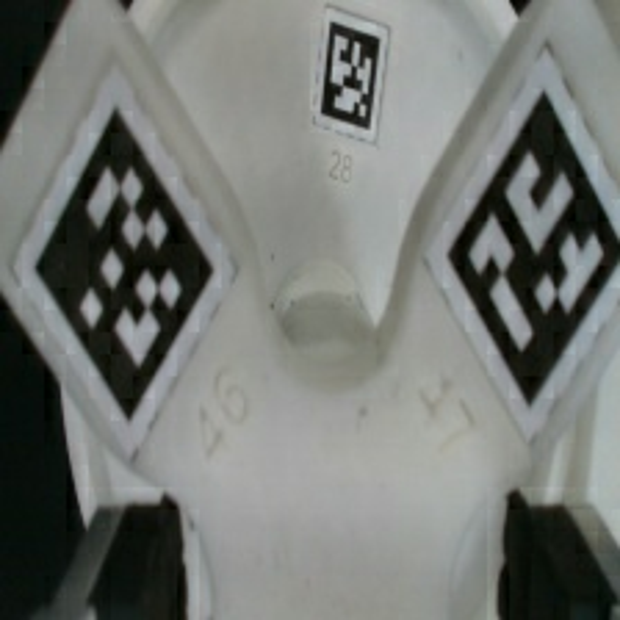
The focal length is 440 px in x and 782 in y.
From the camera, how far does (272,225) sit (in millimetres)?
181

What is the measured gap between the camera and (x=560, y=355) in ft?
0.233

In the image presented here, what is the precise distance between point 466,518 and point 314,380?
0.029 metres

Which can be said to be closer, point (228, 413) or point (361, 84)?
point (228, 413)

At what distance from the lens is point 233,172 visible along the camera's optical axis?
0.586 ft

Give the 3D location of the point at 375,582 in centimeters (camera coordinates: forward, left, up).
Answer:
(7.4, -1.0, -2.6)

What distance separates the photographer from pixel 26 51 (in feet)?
0.574

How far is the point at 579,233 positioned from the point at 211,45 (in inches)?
5.63

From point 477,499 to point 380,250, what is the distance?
4.47 inches

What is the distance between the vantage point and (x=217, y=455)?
71 mm

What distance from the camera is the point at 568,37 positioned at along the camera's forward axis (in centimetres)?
6.7

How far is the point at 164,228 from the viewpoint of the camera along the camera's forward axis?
0.068 metres

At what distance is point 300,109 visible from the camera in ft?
0.580

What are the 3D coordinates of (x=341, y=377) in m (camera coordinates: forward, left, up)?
(0.072, -0.004, -0.007)

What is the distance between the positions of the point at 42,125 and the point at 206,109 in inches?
4.48

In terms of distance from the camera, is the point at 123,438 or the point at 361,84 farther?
the point at 361,84

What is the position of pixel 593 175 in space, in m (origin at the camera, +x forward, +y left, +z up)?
(0.069, -0.044, 0.011)

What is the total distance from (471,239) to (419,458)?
0.022 metres

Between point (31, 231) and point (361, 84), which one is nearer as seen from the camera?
point (31, 231)

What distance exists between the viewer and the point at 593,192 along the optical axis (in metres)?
0.069

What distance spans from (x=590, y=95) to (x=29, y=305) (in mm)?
89
